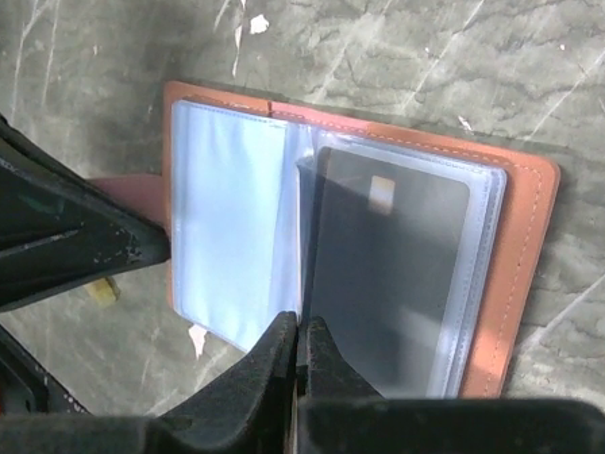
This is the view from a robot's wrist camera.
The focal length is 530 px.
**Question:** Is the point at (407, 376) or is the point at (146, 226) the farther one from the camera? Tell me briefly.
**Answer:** the point at (146, 226)

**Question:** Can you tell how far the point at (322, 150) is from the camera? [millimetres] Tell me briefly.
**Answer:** 180 mm.

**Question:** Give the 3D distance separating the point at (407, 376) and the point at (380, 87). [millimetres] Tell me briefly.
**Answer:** Roughly 94 mm in a straight line.

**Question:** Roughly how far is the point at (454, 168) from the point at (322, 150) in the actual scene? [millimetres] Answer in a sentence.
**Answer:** My estimate is 48 mm.

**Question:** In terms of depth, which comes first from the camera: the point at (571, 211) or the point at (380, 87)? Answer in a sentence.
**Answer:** The nearer one is the point at (571, 211).

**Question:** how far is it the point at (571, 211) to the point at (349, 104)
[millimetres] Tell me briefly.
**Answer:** Close to 77 mm.

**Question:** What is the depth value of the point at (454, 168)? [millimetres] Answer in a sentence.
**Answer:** I'd estimate 150 mm.

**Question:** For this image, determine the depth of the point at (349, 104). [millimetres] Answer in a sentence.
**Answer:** I'd estimate 176 mm.

